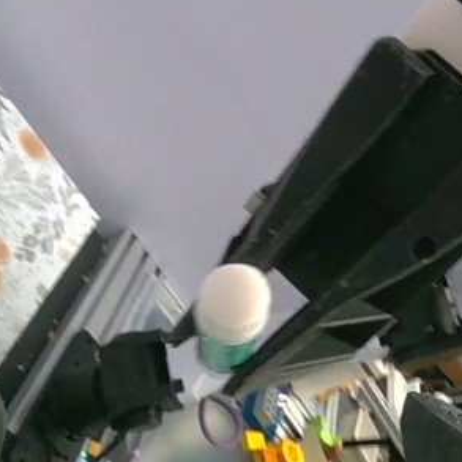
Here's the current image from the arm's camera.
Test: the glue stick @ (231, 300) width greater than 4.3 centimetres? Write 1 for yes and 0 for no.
0
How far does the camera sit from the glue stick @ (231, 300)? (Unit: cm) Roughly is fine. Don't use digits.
Seventeen centimetres
